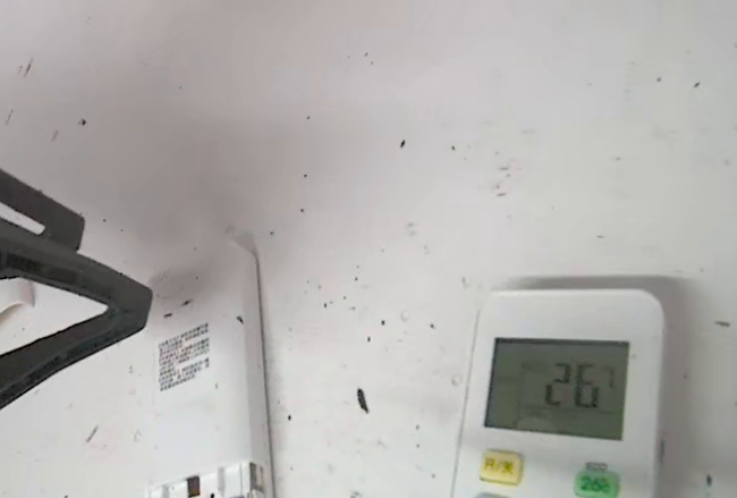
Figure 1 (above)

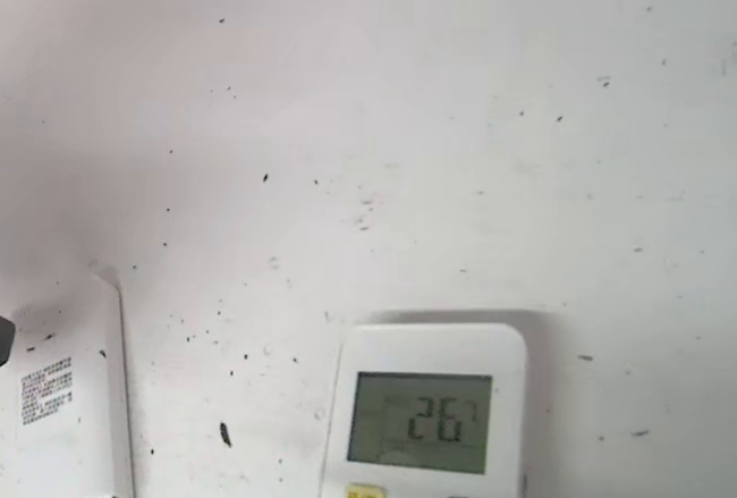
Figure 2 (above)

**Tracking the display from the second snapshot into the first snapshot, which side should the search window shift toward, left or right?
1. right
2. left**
1

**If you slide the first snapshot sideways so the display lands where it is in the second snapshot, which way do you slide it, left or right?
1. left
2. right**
1

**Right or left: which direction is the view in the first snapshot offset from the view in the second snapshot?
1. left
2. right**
1

